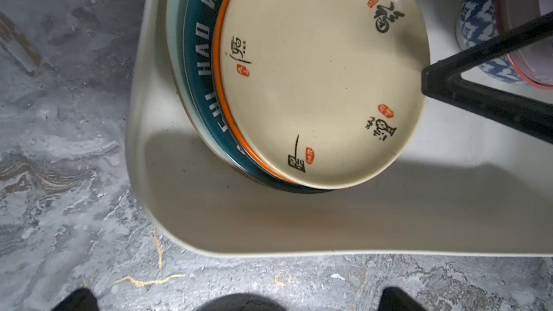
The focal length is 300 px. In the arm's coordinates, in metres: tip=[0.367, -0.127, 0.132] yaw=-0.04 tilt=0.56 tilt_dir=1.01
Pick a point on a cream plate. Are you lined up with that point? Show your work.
Cream plate: pixel (322, 53)
Going straight down, the gripper lands at: (208, 257)
Offset right in the picture ≈ 0.088 m
Offset up in the picture ≈ 0.106 m
Picture right, in the arm's axes = (cos(yaw), sin(yaw)) = (cos(-0.04), sin(-0.04)) = (0.999, -0.040)
Picture up, in the arm's axes = (-sin(yaw), cos(yaw)) = (0.040, 0.999)
Move = offset right * picture right + offset up * picture up = 0.088 * (0.999, -0.040) + 0.106 * (0.040, 0.999) = (0.092, 0.102) m
New position = tip + move = (0.367, -0.127) + (0.092, 0.102) = (0.459, -0.025) m
Length of the move = sqrt(0.092^2 + 0.102^2) = 0.137 m
Lined up (within 0.02 m)? 0.137 >= 0.02, so no
